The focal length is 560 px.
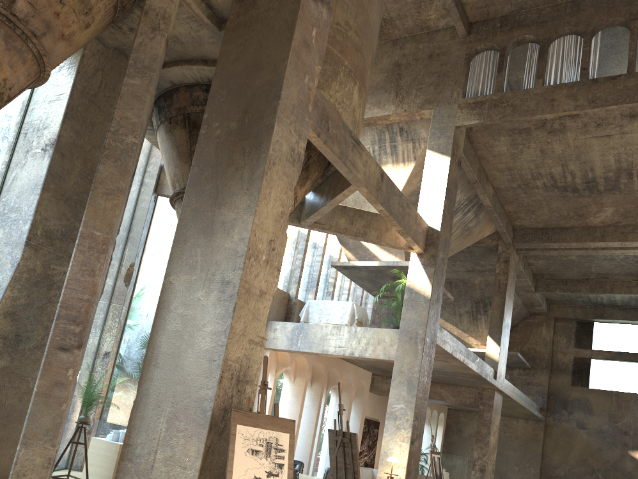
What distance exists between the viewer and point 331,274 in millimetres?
17587

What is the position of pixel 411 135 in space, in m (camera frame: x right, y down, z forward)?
(2.32, -2.57, 14.58)

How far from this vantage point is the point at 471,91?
13835 millimetres

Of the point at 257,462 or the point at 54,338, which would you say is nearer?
the point at 257,462

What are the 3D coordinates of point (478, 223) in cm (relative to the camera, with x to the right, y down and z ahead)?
(516, -49, 1839)

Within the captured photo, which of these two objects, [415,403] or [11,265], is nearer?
[11,265]

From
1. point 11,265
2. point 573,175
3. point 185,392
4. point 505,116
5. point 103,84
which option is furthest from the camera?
point 573,175

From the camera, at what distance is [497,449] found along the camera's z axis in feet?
82.4

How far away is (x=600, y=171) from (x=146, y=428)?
13.7 m

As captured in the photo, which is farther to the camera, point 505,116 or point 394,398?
point 505,116

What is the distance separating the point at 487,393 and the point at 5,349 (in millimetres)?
14438

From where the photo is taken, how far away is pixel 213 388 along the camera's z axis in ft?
17.3

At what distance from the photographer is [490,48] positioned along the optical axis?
13.9 metres

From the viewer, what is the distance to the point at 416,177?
593 inches

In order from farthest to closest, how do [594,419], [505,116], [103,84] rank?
[594,419], [505,116], [103,84]

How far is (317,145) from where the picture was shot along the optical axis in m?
8.87

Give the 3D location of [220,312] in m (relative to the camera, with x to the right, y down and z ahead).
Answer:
(-0.99, 0.73, 5.59)

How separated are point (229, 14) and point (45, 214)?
3.54m

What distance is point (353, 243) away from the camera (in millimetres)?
16203

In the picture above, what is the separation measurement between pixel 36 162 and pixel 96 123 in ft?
3.37

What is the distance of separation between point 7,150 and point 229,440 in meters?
33.8

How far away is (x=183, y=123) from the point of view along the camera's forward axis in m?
9.30

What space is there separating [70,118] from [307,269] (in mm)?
47534
